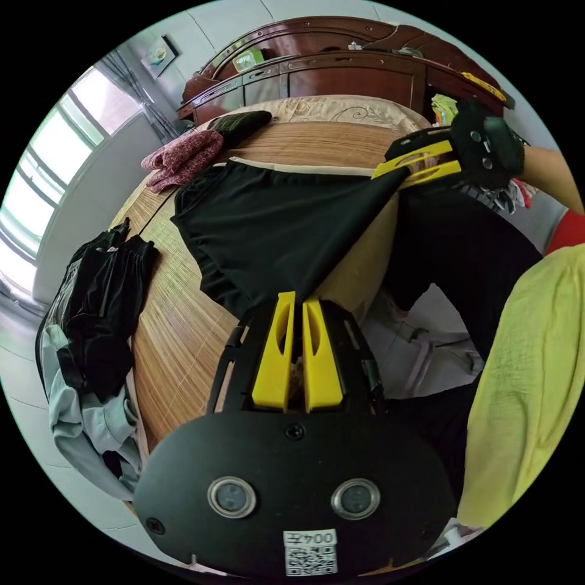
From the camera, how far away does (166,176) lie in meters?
0.464

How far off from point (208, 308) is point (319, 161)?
0.463 m

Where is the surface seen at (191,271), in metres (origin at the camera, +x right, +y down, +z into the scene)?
(-0.244, -0.062, 0.362)

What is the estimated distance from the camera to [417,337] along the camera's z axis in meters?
0.687

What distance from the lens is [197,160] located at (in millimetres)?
494

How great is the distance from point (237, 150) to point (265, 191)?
46.1 cm

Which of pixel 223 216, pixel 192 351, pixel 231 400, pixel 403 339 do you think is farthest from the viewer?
pixel 403 339

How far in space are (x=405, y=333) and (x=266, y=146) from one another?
3.299ft

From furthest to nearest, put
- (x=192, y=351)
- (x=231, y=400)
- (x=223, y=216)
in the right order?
(x=223, y=216) > (x=192, y=351) > (x=231, y=400)

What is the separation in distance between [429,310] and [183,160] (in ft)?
4.208

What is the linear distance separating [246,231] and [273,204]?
8.3 cm

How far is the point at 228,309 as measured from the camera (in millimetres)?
298

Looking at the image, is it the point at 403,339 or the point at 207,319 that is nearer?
the point at 207,319

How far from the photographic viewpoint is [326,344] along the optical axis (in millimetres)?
84

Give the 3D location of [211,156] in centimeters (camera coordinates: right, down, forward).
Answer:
(-35.1, -59.0, 52.2)

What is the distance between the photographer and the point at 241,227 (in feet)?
1.106

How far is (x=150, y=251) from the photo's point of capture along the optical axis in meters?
0.406

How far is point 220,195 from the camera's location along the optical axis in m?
0.385

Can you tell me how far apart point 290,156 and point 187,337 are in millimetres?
563

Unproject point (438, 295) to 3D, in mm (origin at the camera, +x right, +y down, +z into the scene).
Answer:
(753, -11, 720)

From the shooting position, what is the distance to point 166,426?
0.255 meters

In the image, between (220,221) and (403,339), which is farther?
(403,339)

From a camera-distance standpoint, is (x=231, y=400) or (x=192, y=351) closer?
(x=231, y=400)
